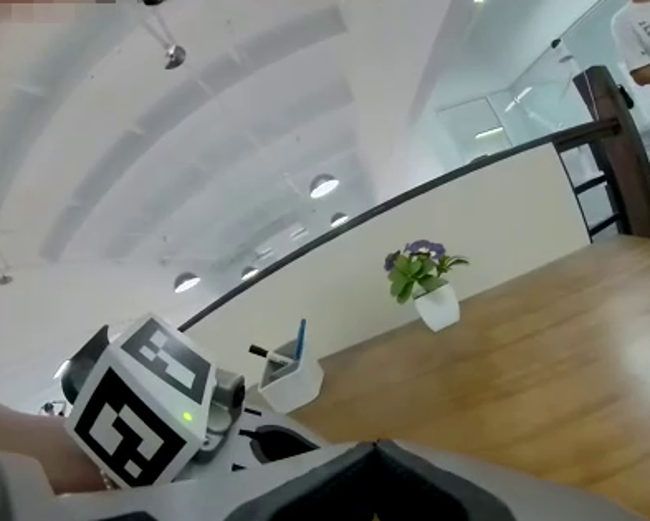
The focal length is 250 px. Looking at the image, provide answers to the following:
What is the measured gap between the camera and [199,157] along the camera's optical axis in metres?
3.603

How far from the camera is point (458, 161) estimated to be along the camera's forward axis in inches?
118.85

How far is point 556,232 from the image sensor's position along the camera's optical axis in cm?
58.4

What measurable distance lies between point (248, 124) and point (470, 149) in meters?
3.079

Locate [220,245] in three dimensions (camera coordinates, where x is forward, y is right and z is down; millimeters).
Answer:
(5495, -2260, -364)

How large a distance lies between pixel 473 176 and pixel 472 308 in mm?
461

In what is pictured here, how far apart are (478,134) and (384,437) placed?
398.5cm

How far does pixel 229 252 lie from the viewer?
5.793 m

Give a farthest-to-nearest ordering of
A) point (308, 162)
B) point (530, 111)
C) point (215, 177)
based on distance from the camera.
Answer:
point (308, 162) → point (215, 177) → point (530, 111)

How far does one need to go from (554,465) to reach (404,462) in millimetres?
110

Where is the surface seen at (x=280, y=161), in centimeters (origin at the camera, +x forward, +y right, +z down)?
(447.7, -80.9, -174.8)

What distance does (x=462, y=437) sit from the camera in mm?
140

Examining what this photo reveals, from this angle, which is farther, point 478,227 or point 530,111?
point 530,111

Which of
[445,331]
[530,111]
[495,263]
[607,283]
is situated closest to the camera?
[607,283]

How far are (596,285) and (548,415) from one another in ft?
0.740

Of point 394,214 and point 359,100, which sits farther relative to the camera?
point 359,100

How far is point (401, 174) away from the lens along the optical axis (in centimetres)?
399.8

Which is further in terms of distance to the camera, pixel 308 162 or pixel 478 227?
pixel 308 162

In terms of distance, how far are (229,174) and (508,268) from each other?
4.414 metres

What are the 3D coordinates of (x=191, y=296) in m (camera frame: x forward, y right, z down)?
(5.408, -2.999, 0.705)

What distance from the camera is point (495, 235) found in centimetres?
61.8

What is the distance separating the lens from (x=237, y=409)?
156 mm

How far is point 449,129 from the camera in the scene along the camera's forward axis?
3.074 meters
